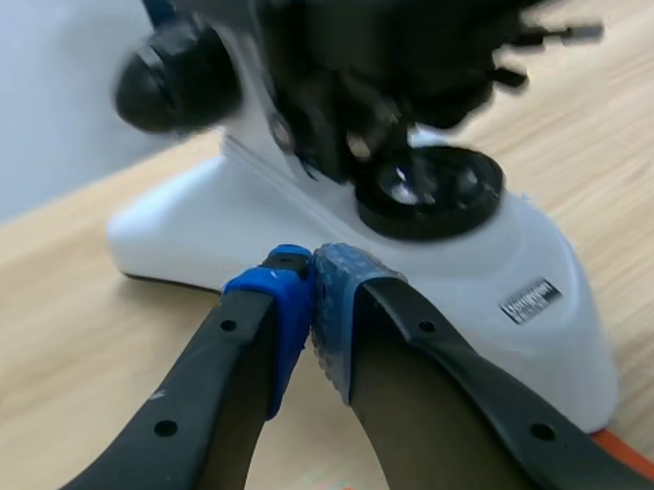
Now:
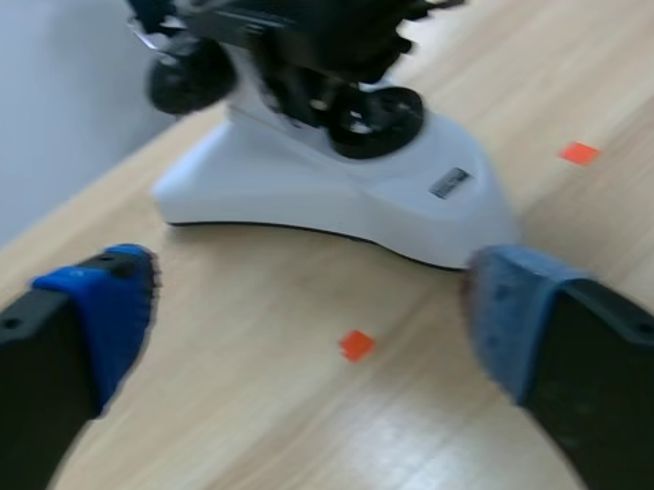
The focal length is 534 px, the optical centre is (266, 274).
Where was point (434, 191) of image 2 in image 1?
[506, 308]
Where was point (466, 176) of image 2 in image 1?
[554, 293]
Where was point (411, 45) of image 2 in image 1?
[521, 81]
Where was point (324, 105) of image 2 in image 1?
[367, 151]
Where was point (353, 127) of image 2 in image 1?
[394, 192]
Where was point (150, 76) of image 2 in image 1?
[122, 73]
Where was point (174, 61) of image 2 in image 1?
[159, 60]
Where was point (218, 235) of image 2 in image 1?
[182, 301]
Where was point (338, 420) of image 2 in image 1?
out of view
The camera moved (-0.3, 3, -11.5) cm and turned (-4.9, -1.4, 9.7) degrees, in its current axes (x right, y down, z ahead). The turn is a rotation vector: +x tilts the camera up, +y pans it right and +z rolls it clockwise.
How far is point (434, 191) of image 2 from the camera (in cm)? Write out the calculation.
In image 1: (506, 308)
Lens distortion: small
With the camera's turn undone = (506, 308) rotated by (4.9, 1.4, -9.7) degrees = (521, 220)
Shift in x = 521 - 434 = 87 px
Pixels from centre = 521 - 266 = 255 px
Depth = (focal length * move right - pixels from centre * move ahead) / shift = (534 * (-0.3) - 255 * (-11.5)) / 87 = (-160.2 - (-2932.5)) / 87 = 2772.3 / 87 = 31.9 cm
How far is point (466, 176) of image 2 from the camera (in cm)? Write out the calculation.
In image 1: (554, 293)
Lens distortion: small
With the camera's turn undone = (554, 293) rotated by (4.9, 1.4, -9.7) degrees = (568, 197)
Shift in x = 568 - 466 = 102 px
Pixels from centre = 568 - 266 = 302 px
Depth = (focal length * move right - pixels from centre * move ahead) / shift = (534 * (-0.3) - 302 * (-11.5)) / 102 = (-160.2 - (-3473)) / 102 = 3312.8 / 102 = 32.5 cm
